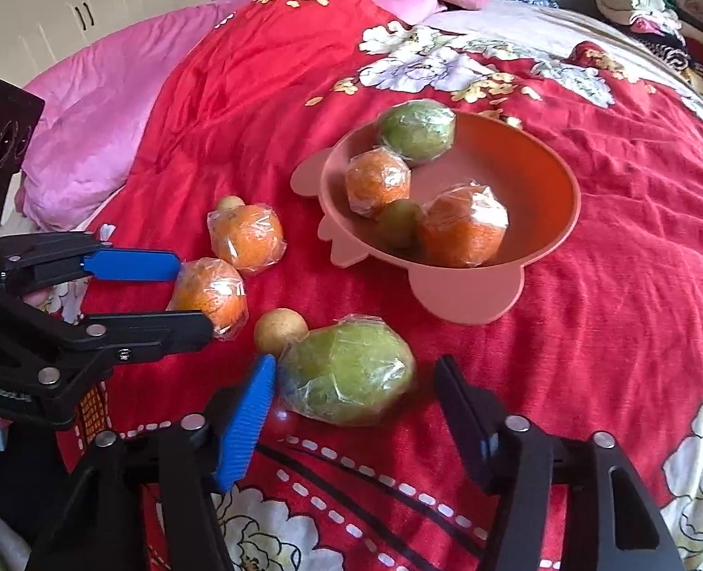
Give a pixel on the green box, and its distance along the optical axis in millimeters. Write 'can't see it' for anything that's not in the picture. can't see it
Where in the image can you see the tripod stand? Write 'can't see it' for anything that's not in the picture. can't see it
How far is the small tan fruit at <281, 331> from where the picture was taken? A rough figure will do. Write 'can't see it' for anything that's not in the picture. 135 mm
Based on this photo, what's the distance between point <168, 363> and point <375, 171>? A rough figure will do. 152 mm
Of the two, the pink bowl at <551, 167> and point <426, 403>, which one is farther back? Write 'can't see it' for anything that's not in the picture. The pink bowl at <551, 167>
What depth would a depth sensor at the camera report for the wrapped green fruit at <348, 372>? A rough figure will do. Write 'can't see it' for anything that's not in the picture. 105 mm
